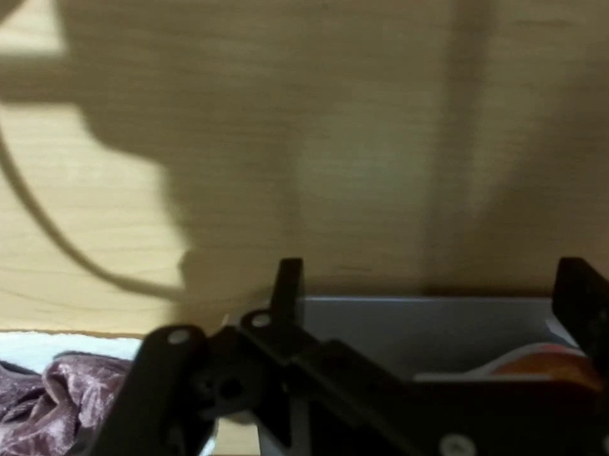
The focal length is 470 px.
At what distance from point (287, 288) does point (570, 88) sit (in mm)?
101

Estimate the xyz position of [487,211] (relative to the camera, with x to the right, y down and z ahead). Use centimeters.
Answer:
(6.5, -0.6, 16.0)

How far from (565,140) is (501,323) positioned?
8.5cm

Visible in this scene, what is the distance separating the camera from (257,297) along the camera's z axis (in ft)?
0.63

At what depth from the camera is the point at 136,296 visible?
0.19 m

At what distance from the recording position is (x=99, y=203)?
164 millimetres

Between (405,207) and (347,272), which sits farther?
(347,272)

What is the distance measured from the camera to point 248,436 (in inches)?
10.50

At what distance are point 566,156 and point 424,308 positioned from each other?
7.8cm

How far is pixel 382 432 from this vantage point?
73 millimetres

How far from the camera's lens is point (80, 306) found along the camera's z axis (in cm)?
19.8

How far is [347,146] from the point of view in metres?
0.15

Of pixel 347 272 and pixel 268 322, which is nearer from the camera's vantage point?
pixel 268 322

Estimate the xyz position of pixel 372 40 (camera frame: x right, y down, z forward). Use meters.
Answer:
(0.018, -0.051, 0.125)

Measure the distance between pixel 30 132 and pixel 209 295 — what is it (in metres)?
0.08

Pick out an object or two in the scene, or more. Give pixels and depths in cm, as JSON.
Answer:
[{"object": "crumpled purplish cloth", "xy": [13, 405], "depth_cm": 21.1}, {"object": "white sheet", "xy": [44, 347], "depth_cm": 21.2}]

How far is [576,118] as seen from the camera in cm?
13.6

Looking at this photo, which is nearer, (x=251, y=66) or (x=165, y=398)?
(x=165, y=398)
